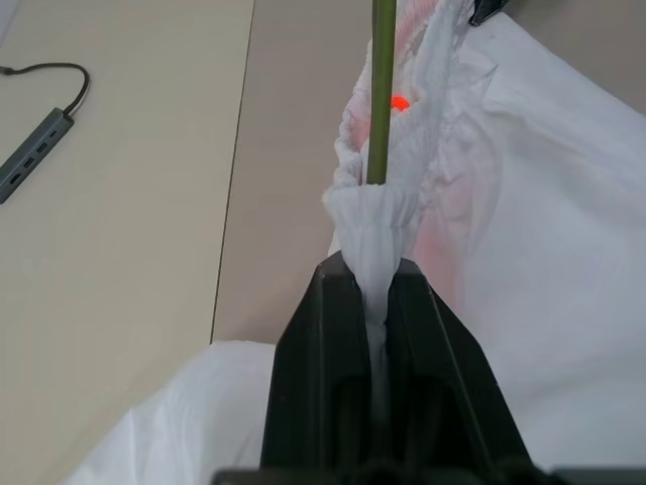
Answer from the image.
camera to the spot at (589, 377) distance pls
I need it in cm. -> 18.6 centimetres
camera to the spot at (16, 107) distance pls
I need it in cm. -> 48.0 centimetres
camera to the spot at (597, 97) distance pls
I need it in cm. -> 23.9 centimetres
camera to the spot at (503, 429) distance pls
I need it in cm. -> 5.8 centimetres
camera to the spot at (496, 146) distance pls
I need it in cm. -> 22.8 centimetres
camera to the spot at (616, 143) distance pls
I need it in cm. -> 22.3 centimetres
